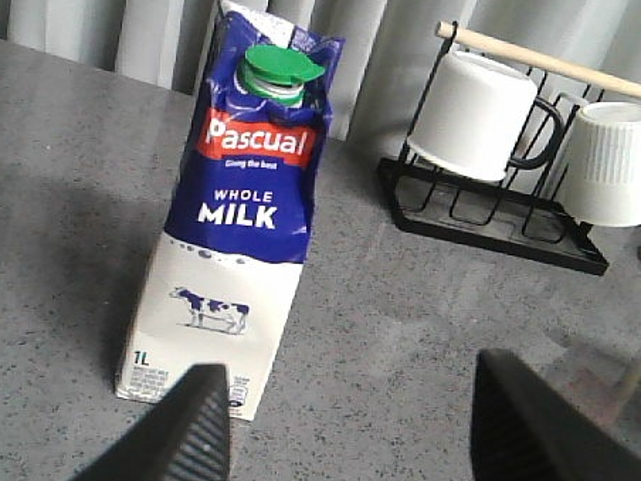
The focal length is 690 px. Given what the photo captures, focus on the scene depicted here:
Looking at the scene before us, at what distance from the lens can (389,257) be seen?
0.593m

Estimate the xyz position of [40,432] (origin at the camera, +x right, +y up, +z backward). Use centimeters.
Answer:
(-13.2, -9.0, -34.4)

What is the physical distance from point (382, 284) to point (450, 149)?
13.5 centimetres

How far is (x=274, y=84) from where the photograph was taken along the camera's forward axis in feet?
0.990

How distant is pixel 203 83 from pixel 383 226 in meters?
0.354

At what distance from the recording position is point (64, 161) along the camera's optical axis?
56.3 cm

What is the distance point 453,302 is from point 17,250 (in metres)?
0.319

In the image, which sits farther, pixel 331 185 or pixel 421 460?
pixel 331 185

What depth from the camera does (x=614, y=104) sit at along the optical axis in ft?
2.100

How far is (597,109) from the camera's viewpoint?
637mm

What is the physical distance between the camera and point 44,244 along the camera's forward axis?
466 millimetres

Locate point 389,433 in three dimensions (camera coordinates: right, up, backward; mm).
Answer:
(41, -114, -412)

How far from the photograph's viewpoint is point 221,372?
0.374ft

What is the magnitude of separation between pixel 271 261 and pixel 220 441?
0.220m

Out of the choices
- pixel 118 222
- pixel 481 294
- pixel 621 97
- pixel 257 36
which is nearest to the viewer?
pixel 257 36

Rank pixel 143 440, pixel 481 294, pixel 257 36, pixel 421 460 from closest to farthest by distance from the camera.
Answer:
1. pixel 143 440
2. pixel 257 36
3. pixel 421 460
4. pixel 481 294

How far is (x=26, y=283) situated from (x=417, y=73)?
0.481m

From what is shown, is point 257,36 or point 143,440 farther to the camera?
point 257,36

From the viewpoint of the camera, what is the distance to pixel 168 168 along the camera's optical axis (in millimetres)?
605

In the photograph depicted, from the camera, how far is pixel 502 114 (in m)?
0.573

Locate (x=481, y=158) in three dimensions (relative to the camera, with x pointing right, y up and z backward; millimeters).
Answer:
(139, 71, -591)

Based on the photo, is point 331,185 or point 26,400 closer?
point 26,400

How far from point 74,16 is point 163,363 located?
19.29 inches
